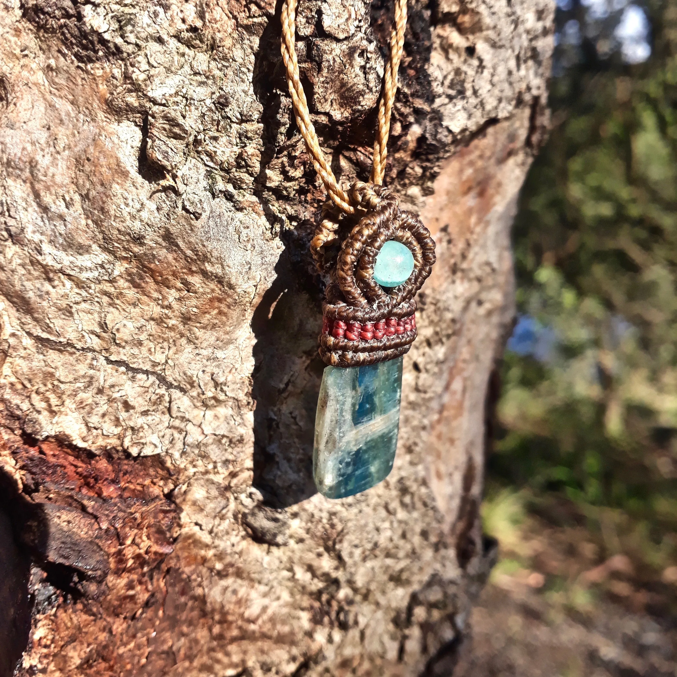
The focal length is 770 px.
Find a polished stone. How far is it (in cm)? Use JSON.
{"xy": [356, 426], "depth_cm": 13.9}
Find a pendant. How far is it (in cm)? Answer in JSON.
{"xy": [365, 340], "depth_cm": 13.3}
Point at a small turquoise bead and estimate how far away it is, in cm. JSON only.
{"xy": [393, 265], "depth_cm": 13.3}
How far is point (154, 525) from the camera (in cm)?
13.6
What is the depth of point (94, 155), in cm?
12.3
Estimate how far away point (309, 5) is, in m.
0.123
